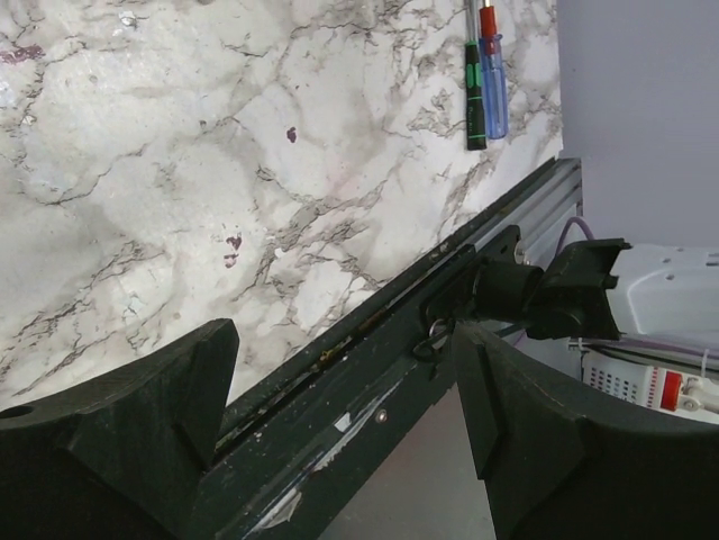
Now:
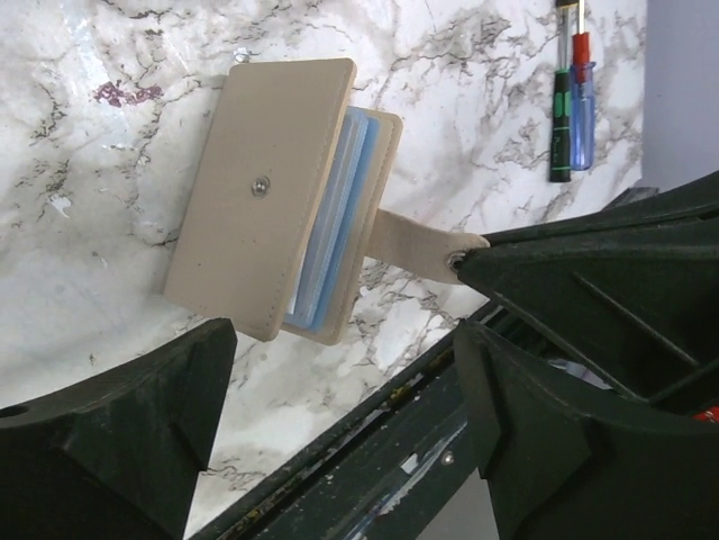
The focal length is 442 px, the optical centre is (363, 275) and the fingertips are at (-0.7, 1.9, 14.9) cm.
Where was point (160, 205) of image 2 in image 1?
[51, 164]
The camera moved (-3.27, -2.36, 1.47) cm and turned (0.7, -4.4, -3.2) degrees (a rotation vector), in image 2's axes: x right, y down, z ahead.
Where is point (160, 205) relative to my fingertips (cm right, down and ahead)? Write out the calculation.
In image 1: (51, 164)
Lens distortion: small
Without the rotation = (51, 164) rotated by (-0.7, 4.4, 3.2) degrees = (106, 159)
Parallax in x = 106 - 160 = -54 px
Pixels from centre = 106 - 363 = -257 px
Depth = (focal length × move right - pixels from centre × move ahead) / parallax = (442 × (-3.27) - (-257) × 1.47) / (-54) = (-1445.34 - (-377.79)) / (-54) = -1067.55 / (-54) = 19.8 cm
Right of the camera = (x - centre x) × depth / focal length = (160 - 363) × 19.8 / 442 = -9.1 cm
Down from the camera = (y - centre y) × depth / focal length = (205 - 275) × 19.8 / 442 = -3.1 cm
From the fingertips = (right, down, depth) - fingertips = (-9.1, -3.1, 19.8) - (-0.7, 1.9, 14.9) = (-8.4, -5.0, 4.9) cm
Between the fingers? no
